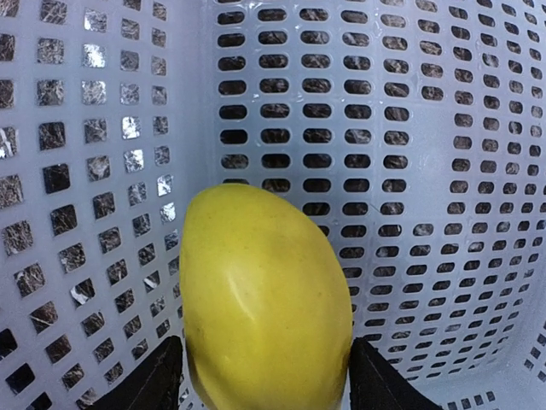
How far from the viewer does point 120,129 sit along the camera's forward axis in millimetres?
76

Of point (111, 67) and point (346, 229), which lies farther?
point (346, 229)

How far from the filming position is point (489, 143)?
10.1cm

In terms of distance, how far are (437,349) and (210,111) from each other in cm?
16.8

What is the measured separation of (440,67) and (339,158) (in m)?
0.058

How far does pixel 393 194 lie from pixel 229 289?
0.255 feet

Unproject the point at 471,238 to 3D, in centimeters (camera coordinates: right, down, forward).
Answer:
(9.6, 1.5, 11.3)

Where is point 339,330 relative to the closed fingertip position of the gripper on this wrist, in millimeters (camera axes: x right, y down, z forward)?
(20, -17, -19)

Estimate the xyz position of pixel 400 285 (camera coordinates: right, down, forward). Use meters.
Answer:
(0.062, 0.037, 0.122)

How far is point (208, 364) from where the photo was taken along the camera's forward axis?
7.5 centimetres

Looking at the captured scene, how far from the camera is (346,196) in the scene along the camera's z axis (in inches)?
4.41

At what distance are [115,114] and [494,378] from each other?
0.250 m

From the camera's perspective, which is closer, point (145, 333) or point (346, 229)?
point (145, 333)

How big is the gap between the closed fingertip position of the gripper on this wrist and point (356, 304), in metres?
0.053

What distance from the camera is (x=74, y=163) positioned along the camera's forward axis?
6.2cm

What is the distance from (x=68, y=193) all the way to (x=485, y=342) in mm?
214

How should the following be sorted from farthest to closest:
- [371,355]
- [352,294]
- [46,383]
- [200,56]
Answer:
[352,294] > [200,56] > [371,355] > [46,383]

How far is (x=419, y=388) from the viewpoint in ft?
0.459

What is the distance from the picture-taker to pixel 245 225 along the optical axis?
0.074 meters

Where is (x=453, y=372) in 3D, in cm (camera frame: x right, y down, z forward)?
(11.9, 10.6, 13.7)

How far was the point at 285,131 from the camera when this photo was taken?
107 mm

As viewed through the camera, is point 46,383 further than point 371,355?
No

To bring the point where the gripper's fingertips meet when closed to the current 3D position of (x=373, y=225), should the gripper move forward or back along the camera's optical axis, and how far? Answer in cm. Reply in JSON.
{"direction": "forward", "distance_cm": 2.1}

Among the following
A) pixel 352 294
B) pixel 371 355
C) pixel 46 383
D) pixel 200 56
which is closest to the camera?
pixel 46 383

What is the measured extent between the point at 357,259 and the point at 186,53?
10.7 cm

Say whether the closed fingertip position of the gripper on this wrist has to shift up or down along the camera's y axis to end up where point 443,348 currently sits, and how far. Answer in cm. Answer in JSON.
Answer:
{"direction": "down", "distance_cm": 2.9}

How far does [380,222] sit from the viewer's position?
11.4 cm
